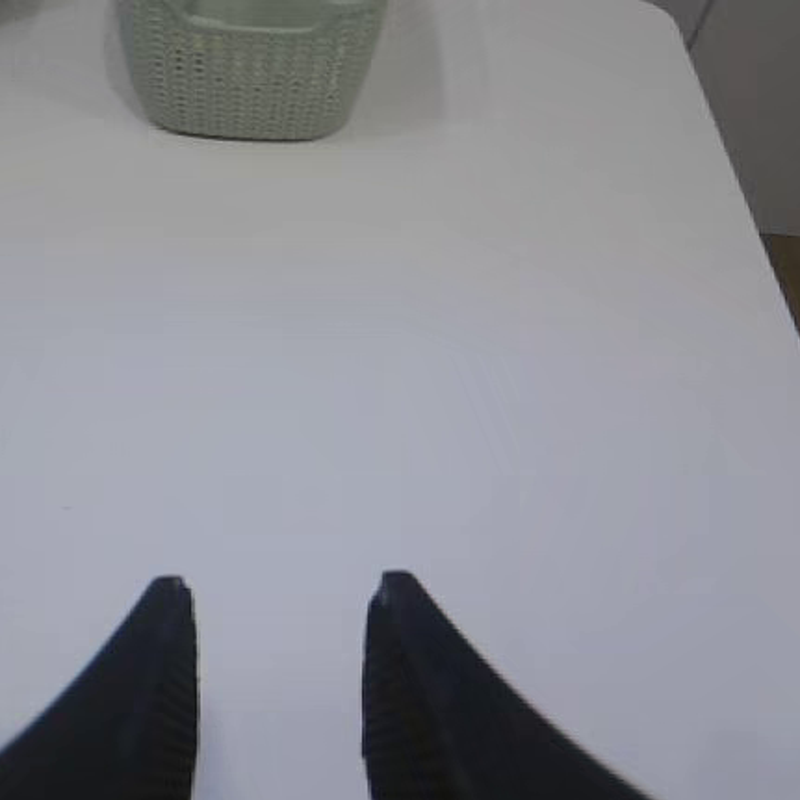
Q: What movement along the gripper's own three axes takes its tips to the basket at (234, 69)? (in m)
A: 0.014 to the left, then 0.037 up, then 0.410 forward
